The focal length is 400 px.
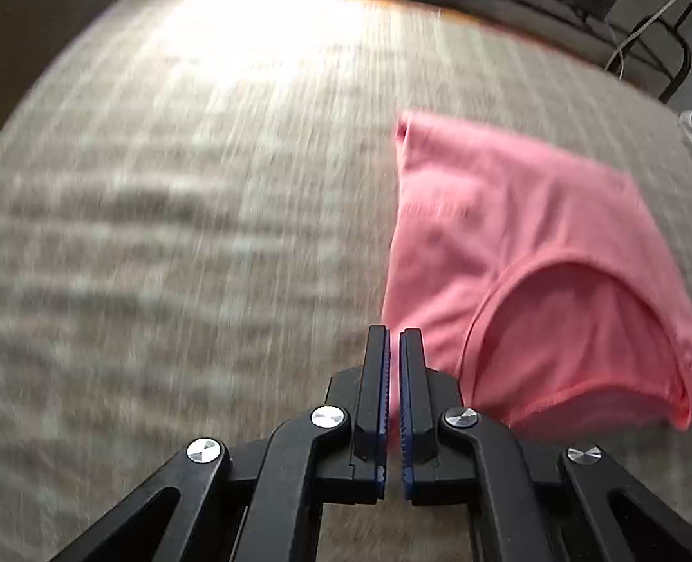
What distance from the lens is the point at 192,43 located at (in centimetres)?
28.1

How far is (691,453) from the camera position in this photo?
18.2 centimetres

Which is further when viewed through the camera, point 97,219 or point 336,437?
point 97,219

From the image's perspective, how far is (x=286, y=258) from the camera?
0.202 meters

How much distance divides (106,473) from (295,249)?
148 mm

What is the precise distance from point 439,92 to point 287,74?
0.409 ft

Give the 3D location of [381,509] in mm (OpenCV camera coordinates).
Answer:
(13, 101, 153)

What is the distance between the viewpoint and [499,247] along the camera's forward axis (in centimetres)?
21.1

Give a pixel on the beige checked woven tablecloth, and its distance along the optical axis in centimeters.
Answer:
(133, 231), 19.3 centimeters

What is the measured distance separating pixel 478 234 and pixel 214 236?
0.144 metres

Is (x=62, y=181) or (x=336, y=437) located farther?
(x=62, y=181)

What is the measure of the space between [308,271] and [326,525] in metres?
0.122

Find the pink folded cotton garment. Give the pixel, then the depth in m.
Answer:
(526, 270), 0.204 m

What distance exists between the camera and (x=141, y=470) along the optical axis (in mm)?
143

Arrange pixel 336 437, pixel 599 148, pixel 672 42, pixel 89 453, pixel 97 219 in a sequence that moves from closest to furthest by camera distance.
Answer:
pixel 336 437
pixel 89 453
pixel 97 219
pixel 599 148
pixel 672 42

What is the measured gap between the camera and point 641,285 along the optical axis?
0.212 m

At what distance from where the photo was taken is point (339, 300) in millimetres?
197

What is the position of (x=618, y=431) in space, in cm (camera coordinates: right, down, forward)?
(16.1, 9.7, 18.8)

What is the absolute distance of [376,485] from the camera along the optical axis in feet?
0.236
